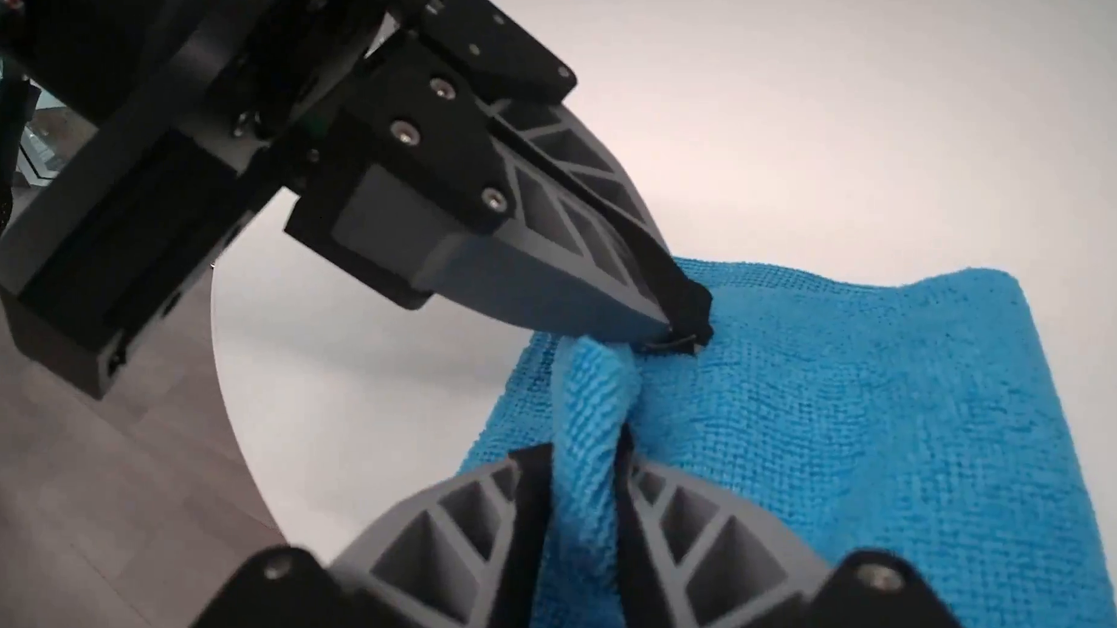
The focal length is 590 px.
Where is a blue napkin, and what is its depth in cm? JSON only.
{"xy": [893, 421], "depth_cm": 12.4}
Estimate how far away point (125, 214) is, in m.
0.071
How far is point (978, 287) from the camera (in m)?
0.148
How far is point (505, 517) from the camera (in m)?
0.086
